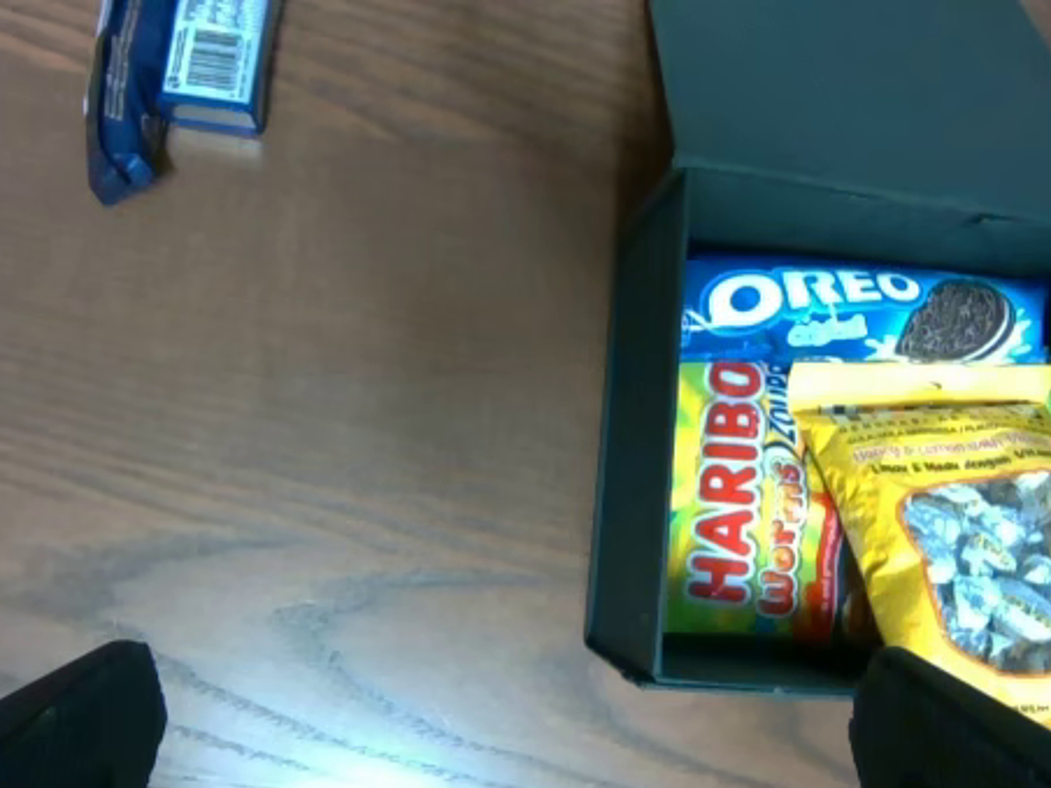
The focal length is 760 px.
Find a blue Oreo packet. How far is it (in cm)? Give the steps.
Location: (782, 310)
Endpoints: (863, 266), (863, 359)
Span in pixels = 359 - 266 = 93 px
Actual span ≈ 3.8 cm
Depth = focal length × actual span / span in pixels = 760 × 3.8 / 93 = 31.1 cm
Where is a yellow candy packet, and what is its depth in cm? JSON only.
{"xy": [952, 475], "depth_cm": 29.0}
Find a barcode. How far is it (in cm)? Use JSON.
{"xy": [212, 70], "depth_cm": 30.9}
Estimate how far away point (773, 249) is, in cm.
31.3
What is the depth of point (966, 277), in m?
0.310
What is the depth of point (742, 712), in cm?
32.7
